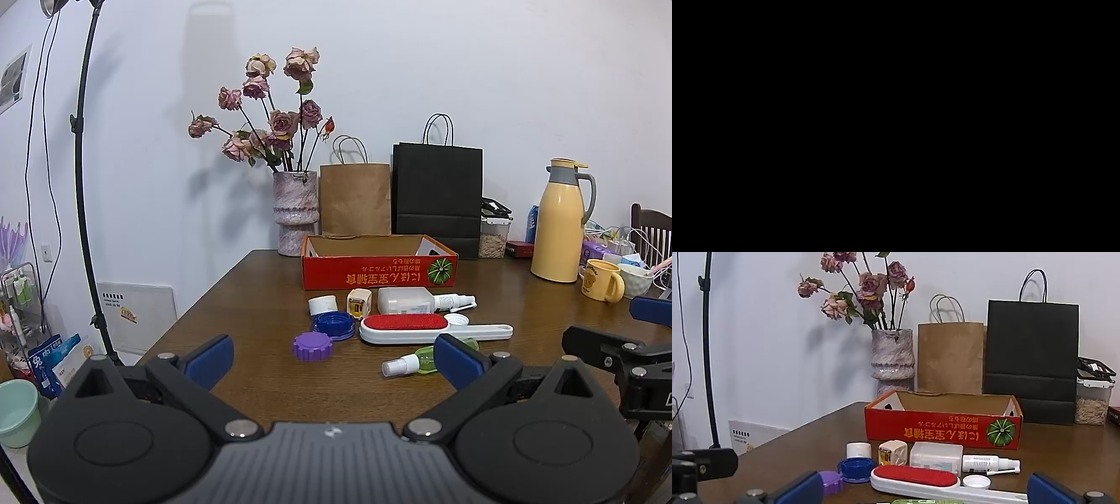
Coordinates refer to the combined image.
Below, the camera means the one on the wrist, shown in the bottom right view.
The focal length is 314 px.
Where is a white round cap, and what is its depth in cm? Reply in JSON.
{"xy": [976, 481], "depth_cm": 44.2}
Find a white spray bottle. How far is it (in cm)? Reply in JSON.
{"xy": [991, 463], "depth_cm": 49.9}
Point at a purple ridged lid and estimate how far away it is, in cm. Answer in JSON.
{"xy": [832, 482], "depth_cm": 43.1}
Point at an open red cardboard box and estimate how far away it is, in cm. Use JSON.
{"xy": [943, 429], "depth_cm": 63.2}
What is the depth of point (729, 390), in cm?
128.1
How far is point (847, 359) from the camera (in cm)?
107.0
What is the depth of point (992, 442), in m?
0.620
